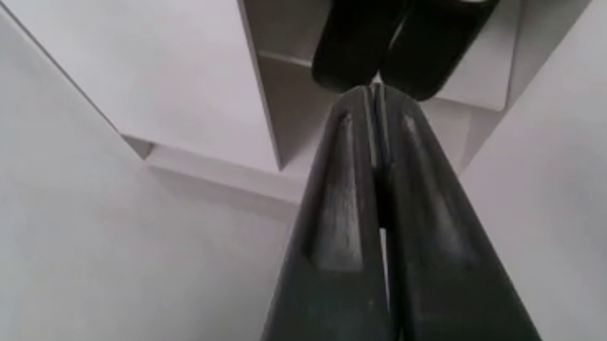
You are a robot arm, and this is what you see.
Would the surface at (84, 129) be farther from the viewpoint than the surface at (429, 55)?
yes
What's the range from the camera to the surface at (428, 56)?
55.8 cm
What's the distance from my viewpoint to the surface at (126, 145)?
101.8 cm
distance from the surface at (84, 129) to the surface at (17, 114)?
14.4 cm
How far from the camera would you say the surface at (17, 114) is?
105.7 cm
